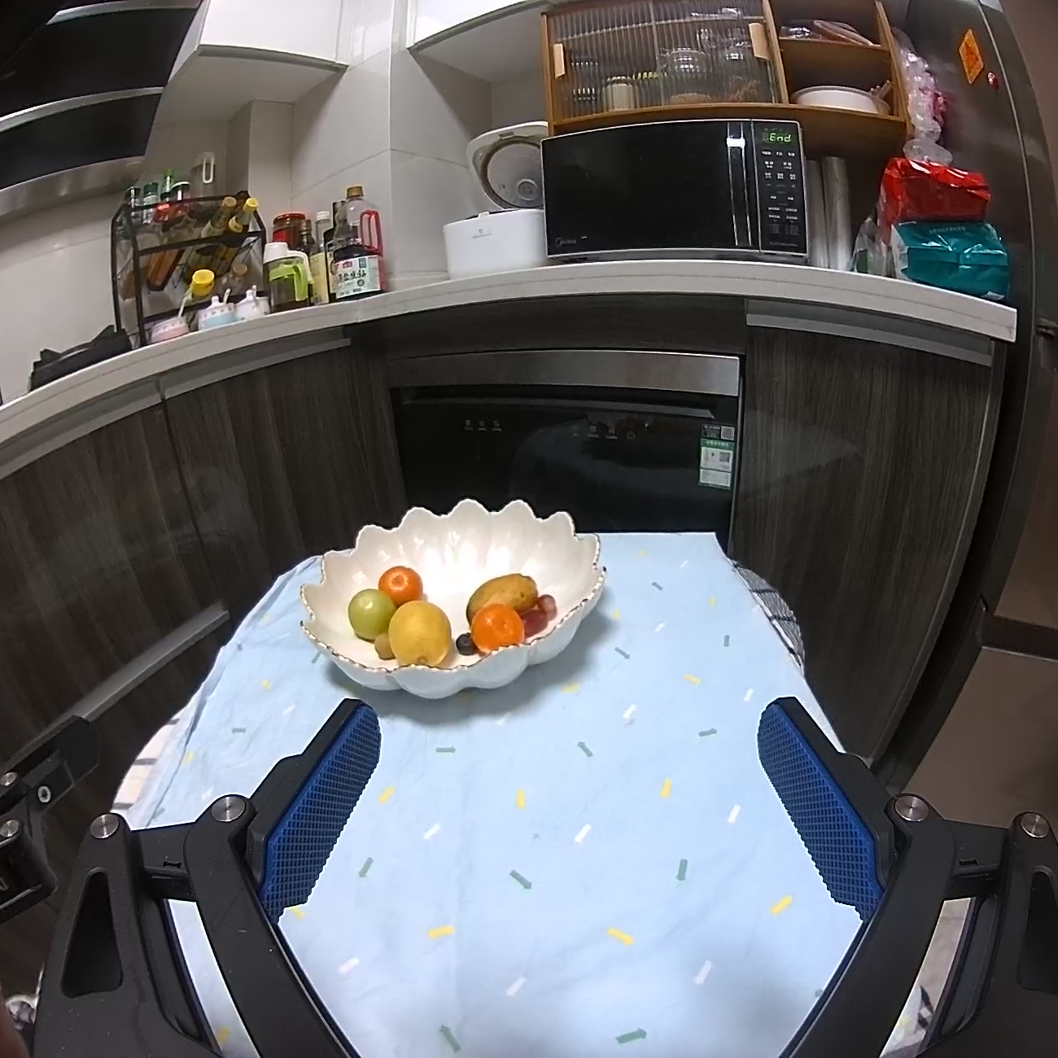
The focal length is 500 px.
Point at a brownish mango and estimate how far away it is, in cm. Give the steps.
Position in the image: (501, 594)
Endpoints: (466, 606), (537, 588)
Apparent size = sqrt((537 - 466)**2 + (606 - 588)**2) = 73 px
Actual size ~ 6.8 cm
Distance from the camera = focal length * actual size / apparent size = 500 * 6.8 / 73 = 46.6 cm
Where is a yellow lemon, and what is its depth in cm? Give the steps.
Position in the image: (421, 634)
Endpoints: (388, 633), (451, 633)
Apparent size = 451 - 388 = 63 px
Actual size ~ 5.3 cm
Distance from the camera = focal length * actual size / apparent size = 500 * 5.3 / 63 = 42.1 cm
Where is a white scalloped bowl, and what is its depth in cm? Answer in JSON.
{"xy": [479, 544], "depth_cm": 55.8}
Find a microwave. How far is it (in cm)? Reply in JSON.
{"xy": [674, 191], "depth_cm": 61.6}
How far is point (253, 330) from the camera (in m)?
0.561
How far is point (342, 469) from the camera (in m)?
0.810
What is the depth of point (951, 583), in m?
0.530
